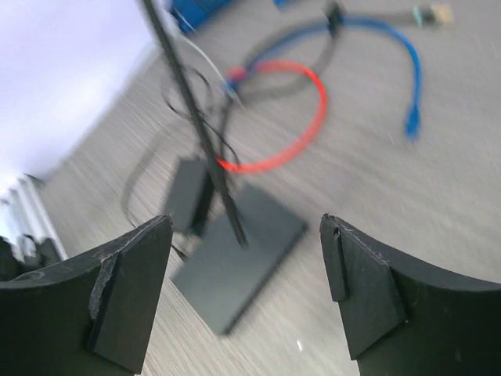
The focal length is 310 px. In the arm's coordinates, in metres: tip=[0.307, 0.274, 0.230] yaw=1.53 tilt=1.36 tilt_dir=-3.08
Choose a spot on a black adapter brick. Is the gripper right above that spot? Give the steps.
Black adapter brick: pixel (189, 199)
Where the gripper would land: (330, 287)
Error right in the image ~ -0.163 m
Error up in the image ~ 0.113 m
Image right, in the arm's axes = (cos(yaw), sin(yaw)) = (cos(1.53), sin(1.53)) = (0.041, 0.999)
Image up, in the arm's axes = (-sin(yaw), cos(yaw)) = (-0.999, 0.041)
Move = error right * image right + error up * image up = -0.163 * (0.041, 0.999) + 0.113 * (-0.999, 0.041) = (-0.120, -0.158) m
Goal = tip + move = (0.307, 0.274) + (-0.120, -0.158) = (0.187, 0.116) m
Distance to move = sqrt((-0.120)**2 + (-0.158)**2) = 0.198 m
Lined up (within 0.02 m)? 0.198 >= 0.02, so no
